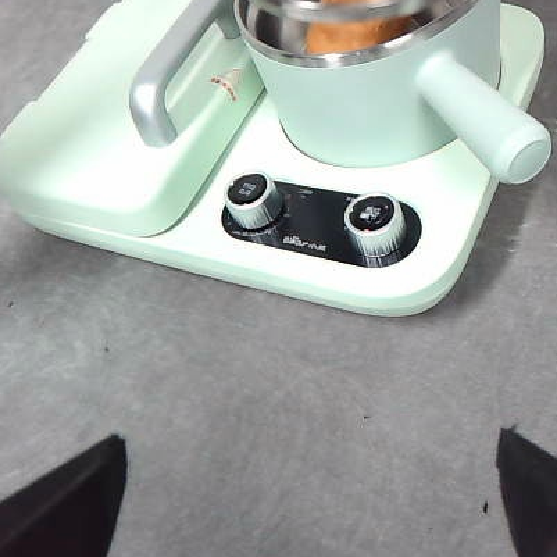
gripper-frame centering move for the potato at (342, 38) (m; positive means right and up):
[0.016, 0.083]
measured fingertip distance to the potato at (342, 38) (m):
0.276
